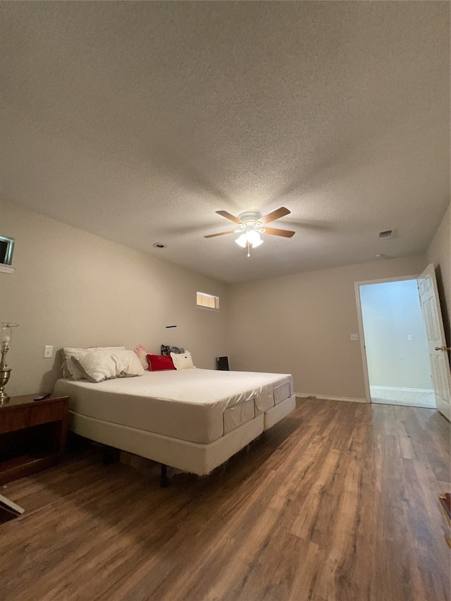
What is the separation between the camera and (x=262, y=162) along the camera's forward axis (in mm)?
1872

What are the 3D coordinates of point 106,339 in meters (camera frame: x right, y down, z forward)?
(-1.57, 0.52, 3.12)

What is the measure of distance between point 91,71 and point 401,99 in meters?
1.74

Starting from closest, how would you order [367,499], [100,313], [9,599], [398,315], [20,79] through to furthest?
[9,599], [20,79], [367,499], [100,313], [398,315]

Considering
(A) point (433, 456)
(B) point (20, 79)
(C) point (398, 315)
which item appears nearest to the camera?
(B) point (20, 79)

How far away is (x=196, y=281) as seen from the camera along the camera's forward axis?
4.78 m

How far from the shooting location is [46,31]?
3.59 feet

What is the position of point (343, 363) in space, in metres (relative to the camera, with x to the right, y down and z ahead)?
(2.11, 1.13, 4.23)

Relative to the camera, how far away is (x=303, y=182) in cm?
211

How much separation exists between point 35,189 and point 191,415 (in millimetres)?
2449

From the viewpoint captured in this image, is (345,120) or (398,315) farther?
(398,315)

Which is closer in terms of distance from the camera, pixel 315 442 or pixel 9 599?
pixel 9 599

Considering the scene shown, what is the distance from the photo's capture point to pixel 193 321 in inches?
181

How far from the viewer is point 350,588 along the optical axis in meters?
0.98

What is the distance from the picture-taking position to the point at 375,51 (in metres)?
1.17

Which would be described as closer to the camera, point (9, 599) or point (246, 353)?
point (9, 599)

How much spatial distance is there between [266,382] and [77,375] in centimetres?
199

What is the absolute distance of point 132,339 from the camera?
137 inches

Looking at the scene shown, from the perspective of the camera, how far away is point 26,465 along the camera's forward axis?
190 cm

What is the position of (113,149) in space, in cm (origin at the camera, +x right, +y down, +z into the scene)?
(-82, -112, 175)

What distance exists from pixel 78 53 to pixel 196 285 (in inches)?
146

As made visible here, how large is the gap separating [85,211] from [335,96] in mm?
2475

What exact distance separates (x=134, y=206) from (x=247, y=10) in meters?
1.81
